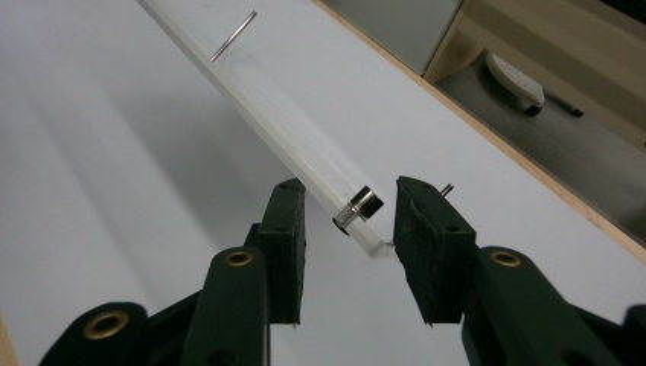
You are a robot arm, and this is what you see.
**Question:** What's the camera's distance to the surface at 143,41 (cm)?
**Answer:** 40cm

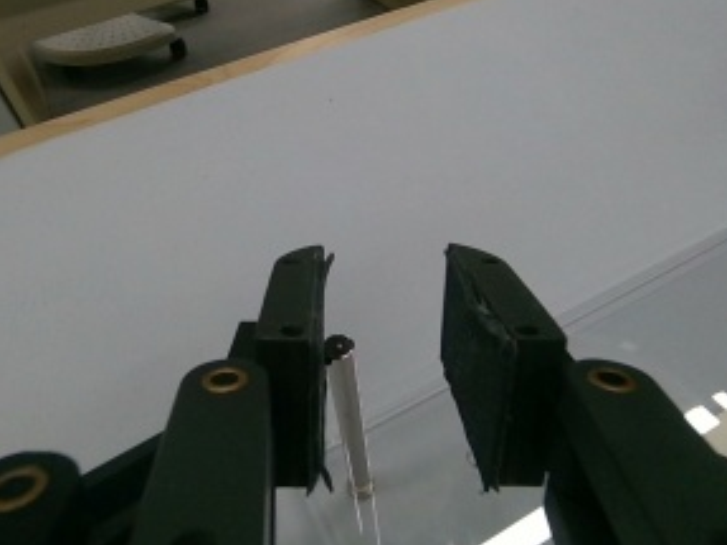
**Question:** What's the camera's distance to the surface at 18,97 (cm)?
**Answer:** 114cm

